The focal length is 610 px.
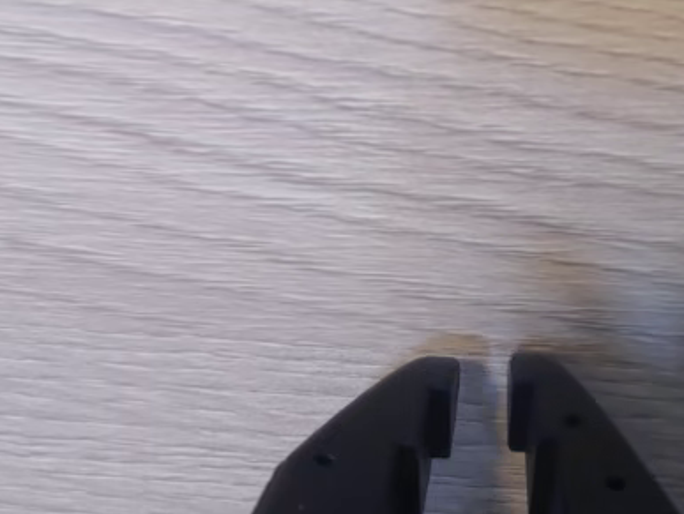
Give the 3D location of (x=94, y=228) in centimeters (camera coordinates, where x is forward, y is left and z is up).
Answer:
(10.5, 3.9, 0.4)

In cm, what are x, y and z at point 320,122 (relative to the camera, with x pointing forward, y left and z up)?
(10.0, 0.3, 2.1)

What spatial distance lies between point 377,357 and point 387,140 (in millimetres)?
35

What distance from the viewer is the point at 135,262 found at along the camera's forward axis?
0.105 m

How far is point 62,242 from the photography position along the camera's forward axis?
10.6 centimetres

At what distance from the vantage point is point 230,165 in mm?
102

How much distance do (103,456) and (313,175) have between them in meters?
0.059

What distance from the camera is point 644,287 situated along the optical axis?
0.309 ft

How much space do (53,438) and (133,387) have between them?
0.017m

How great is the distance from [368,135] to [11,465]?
8.2cm

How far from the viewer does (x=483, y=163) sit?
97 millimetres

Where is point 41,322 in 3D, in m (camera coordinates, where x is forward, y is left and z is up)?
(0.107, 0.049, -0.011)

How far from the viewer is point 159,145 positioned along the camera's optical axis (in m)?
0.103

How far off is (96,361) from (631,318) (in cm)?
8.8

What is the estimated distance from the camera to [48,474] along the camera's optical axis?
4.28 inches

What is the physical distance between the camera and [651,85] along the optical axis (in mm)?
93

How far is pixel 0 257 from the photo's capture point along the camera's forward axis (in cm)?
10.7

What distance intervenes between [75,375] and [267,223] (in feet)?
0.135
